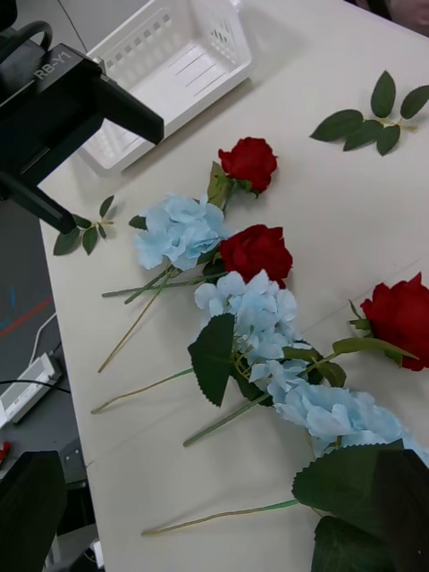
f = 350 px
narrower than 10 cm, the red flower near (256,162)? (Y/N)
Y

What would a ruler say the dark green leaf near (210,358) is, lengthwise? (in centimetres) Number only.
6.9

